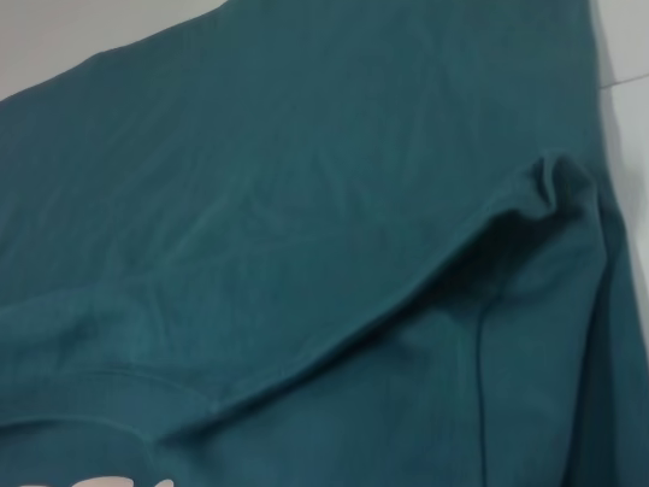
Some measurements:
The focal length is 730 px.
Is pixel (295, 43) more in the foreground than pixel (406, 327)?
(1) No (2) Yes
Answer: 1
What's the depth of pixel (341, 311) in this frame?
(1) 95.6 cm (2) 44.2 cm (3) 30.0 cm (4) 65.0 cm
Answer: 3
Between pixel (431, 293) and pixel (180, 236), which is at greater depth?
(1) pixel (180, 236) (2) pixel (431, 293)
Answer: 1
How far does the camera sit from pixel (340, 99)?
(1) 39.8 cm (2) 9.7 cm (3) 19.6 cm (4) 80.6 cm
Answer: 1
